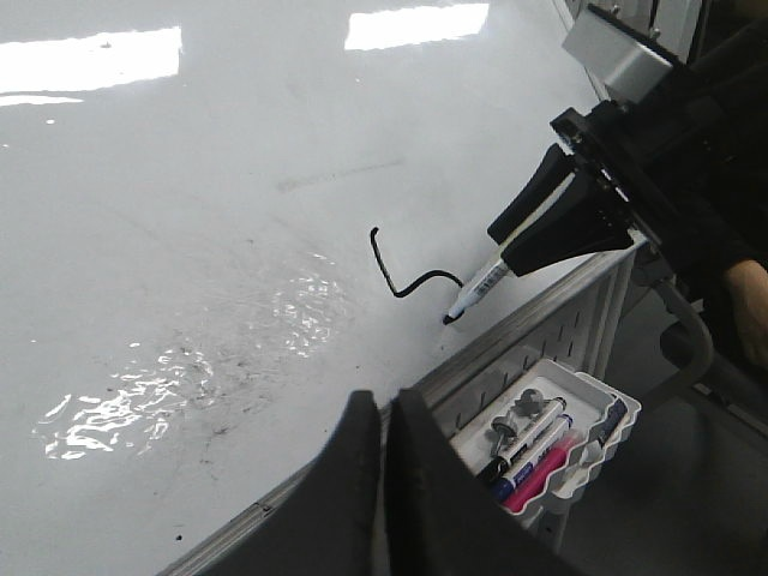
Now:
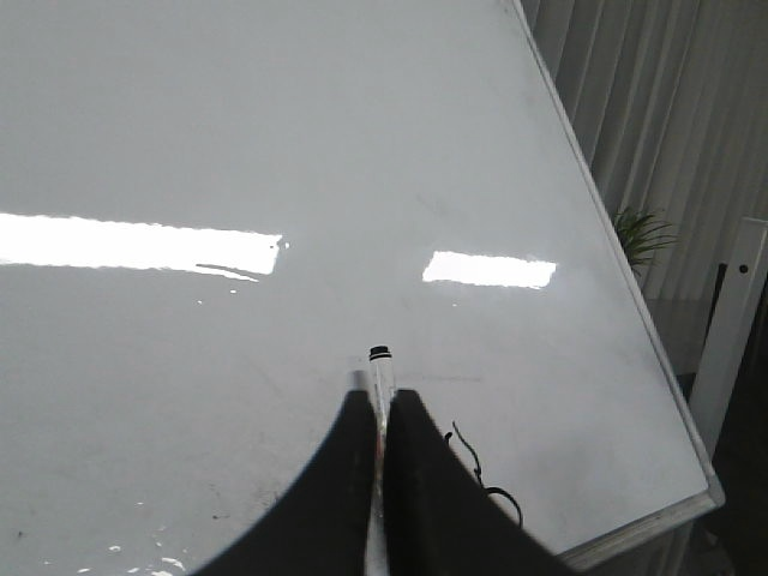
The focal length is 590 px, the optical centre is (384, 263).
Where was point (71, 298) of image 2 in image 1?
out of view
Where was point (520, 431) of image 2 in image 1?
[453, 207]
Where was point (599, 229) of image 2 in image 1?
out of view
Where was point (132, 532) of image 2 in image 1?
[7, 433]
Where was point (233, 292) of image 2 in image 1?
[50, 122]
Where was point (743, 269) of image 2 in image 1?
out of view
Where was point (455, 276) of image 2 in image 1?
[356, 44]
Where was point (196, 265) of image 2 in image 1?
out of view
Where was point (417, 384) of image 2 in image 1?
[329, 185]
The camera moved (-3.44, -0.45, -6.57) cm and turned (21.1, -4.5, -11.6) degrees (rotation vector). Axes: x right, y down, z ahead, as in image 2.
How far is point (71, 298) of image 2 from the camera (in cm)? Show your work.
Same point in image 1: out of view, so can't triangulate
Estimated depth ≈ 30.9 cm
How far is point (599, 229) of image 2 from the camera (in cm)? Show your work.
Same point in image 1: out of view, so can't triangulate
Estimated depth ≈ 74.5 cm
